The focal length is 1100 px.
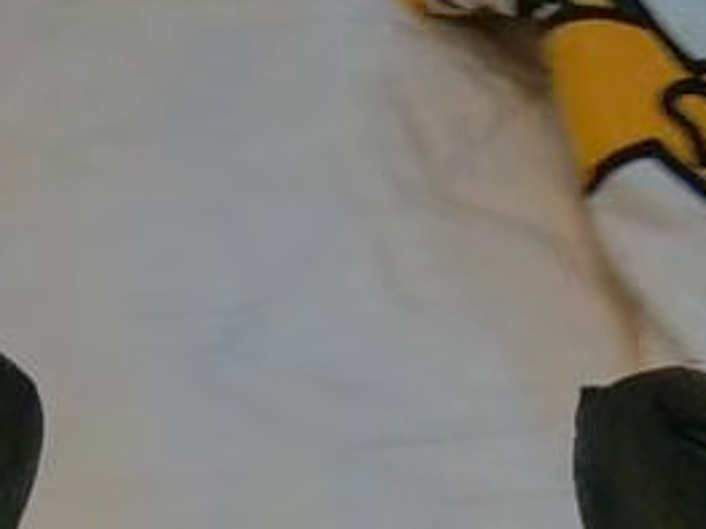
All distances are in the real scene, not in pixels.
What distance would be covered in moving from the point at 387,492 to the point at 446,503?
1.6cm

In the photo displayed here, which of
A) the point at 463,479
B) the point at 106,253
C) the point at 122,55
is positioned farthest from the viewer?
the point at 122,55

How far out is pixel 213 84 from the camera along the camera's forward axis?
0.47 m

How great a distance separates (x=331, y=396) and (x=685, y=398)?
0.25 m

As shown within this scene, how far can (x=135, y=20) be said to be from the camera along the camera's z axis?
0.53 meters

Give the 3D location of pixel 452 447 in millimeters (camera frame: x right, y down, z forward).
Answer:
(28, 53, 317)

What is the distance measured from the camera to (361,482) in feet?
1.02

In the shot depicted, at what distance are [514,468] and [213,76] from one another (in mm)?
243

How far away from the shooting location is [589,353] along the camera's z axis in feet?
1.10

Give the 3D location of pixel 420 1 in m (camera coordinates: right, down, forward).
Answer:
(0.028, -0.114, 0.499)

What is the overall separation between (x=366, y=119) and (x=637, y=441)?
1.159 ft

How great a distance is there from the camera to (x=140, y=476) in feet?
1.05

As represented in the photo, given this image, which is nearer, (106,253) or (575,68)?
(575,68)

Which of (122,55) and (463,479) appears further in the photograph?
(122,55)

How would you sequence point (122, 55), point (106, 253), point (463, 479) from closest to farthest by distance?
point (463, 479) → point (106, 253) → point (122, 55)

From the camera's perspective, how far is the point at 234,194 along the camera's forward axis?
1.363 feet

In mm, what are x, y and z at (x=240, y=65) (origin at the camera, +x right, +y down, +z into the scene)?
(-49, -85, 483)

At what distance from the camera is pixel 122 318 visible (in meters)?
0.37

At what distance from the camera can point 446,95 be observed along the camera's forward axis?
17.41 inches

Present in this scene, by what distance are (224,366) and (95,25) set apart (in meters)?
0.25

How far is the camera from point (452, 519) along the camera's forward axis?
0.985 ft

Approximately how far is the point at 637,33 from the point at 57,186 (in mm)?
224
